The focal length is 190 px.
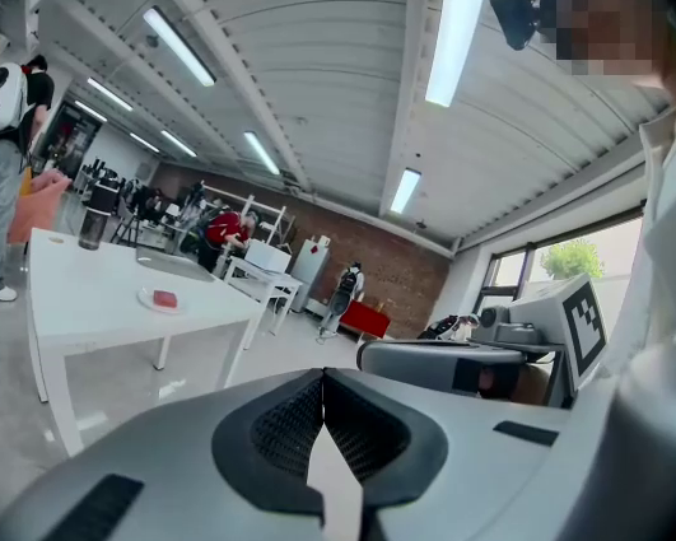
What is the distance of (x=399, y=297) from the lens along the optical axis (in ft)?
13.58

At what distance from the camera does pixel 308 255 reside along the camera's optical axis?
12.715ft

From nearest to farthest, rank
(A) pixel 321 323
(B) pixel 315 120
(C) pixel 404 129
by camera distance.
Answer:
(C) pixel 404 129 < (B) pixel 315 120 < (A) pixel 321 323

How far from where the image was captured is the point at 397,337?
401.6 cm

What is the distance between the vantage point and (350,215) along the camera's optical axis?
427.0cm

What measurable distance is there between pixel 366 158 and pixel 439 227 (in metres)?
2.11

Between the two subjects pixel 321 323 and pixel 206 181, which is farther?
pixel 206 181

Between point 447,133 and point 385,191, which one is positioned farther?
point 385,191

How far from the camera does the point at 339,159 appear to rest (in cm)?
304.0

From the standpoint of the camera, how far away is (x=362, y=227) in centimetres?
440.6

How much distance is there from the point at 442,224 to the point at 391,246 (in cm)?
118.3

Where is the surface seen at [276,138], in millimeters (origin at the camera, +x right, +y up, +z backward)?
(-973, 2192, -2716)

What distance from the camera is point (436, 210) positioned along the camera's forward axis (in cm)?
325.0

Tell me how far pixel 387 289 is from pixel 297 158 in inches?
130.86

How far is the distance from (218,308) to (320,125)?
2843 mm

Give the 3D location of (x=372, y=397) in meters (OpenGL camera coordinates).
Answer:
(0.016, -0.056, -0.076)

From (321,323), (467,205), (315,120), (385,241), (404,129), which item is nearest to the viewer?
(404,129)

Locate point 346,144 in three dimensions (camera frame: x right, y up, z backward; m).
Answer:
(0.155, 1.884, -2.592)

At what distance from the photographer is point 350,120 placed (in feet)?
6.85

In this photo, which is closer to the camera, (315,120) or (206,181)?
(315,120)

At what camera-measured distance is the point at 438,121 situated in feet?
5.26

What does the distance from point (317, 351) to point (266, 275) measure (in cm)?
136.7

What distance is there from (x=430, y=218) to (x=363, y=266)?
1737mm
